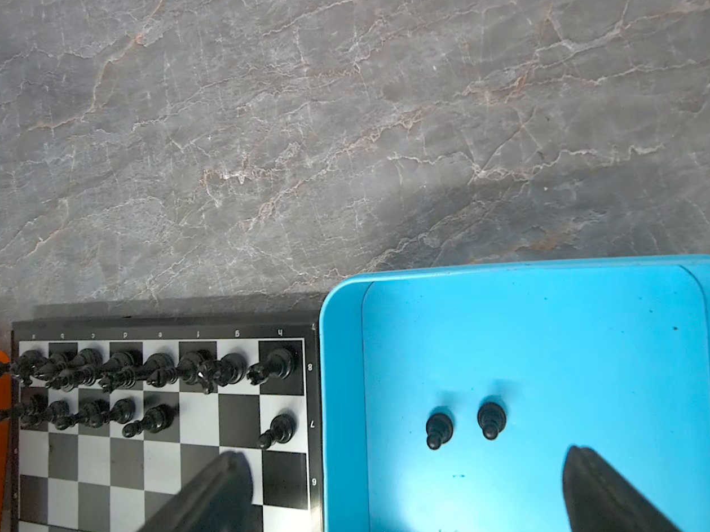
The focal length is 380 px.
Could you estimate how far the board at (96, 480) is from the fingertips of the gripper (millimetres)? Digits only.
299

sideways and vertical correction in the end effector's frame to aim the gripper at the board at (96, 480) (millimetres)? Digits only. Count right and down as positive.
[-218, 171]

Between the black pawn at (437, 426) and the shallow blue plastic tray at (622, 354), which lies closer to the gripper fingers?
black pawn

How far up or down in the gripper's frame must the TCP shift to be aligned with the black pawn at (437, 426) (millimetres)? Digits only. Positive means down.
88

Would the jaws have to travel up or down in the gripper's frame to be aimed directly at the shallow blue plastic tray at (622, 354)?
down

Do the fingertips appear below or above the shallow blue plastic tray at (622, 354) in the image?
below

